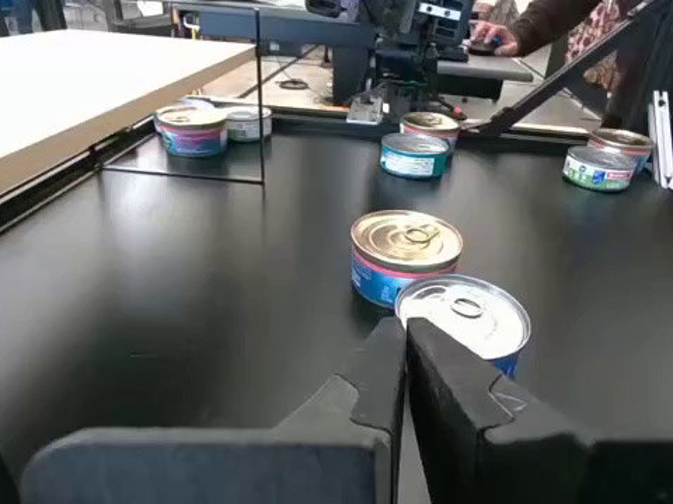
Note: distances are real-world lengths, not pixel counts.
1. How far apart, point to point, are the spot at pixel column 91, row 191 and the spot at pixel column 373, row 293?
roughly 347 mm
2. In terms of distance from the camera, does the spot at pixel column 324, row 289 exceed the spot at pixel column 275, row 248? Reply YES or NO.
NO
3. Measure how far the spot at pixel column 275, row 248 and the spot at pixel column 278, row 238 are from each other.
roughly 18 mm
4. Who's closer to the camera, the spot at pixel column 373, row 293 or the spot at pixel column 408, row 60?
the spot at pixel column 373, row 293
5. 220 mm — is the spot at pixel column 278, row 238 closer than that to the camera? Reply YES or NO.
NO
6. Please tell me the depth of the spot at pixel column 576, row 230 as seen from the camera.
roughly 471 mm
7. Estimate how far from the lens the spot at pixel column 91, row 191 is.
roughly 505 mm
